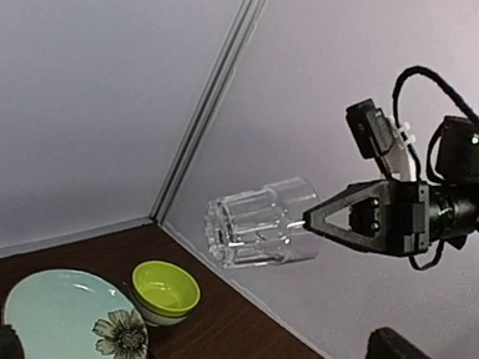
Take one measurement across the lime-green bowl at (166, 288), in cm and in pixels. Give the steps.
True size: about 11.3 cm
Edges: (134, 273), (196, 304)
Apparent size = sqrt((196 - 134)^2 + (304 - 273)^2) = 69 px
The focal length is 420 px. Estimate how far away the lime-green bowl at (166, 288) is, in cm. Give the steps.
Depth = focal length * true size / apparent size = 420 * 11.3 / 69 = 68.8 cm
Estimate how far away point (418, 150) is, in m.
0.686
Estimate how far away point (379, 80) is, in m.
0.725
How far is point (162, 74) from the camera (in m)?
0.785
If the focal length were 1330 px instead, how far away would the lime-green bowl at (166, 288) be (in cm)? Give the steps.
Depth = focal length * true size / apparent size = 1330 * 11.3 / 69 = 217.8 cm
